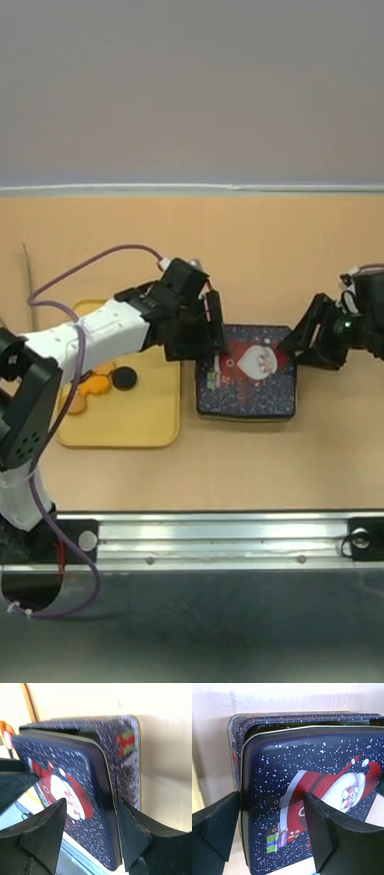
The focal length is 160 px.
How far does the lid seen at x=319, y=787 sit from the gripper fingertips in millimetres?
44

